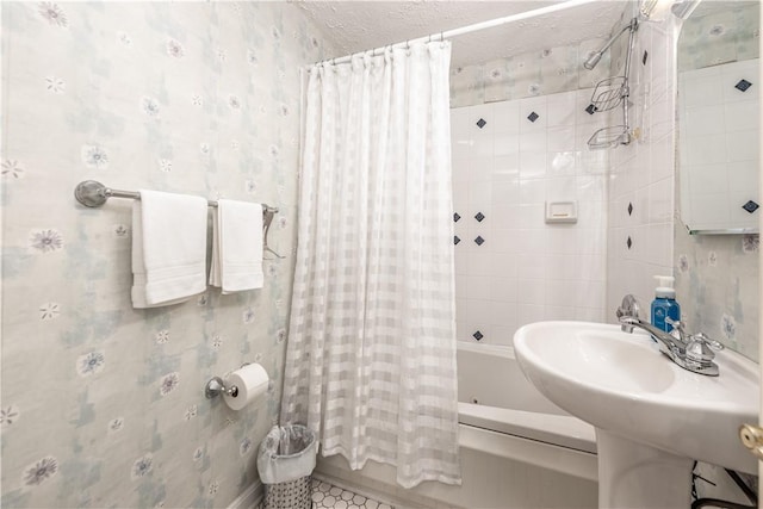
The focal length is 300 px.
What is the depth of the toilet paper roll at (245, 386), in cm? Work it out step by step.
Opposite edges: (224, 400), (267, 371)
Real size ≈ 19.4 cm
Size in the image = sqrt((267 - 224)^2 + (400 - 371)^2) = 52 px
Distance from the camera = focal length * real size / size in the image = 300 * 19.4 / 52 = 111.9 cm
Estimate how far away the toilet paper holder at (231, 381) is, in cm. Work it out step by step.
Opposite edges: (205, 386), (255, 386)
Real size ≈ 18.6 cm
Size in the image = 255 - 205 = 50 px
Distance from the camera = focal length * real size / size in the image = 300 * 18.6 / 50 = 111.6 cm
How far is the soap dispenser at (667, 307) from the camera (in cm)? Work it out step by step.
Opposite edges: (666, 275), (666, 332)
Real size ≈ 16.9 cm
Size in the image = 332 - 275 = 57 px
Distance from the camera = focal length * real size / size in the image = 300 * 16.9 / 57 = 88.9 cm
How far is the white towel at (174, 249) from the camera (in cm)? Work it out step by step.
Opposite edges: (169, 192), (166, 305)
Real size ≈ 32.5 cm
Size in the image = sqrt((169 - 166)^2 + (305 - 192)^2) = 113 px
Distance from the camera = focal length * real size / size in the image = 300 * 32.5 / 113 = 86.3 cm
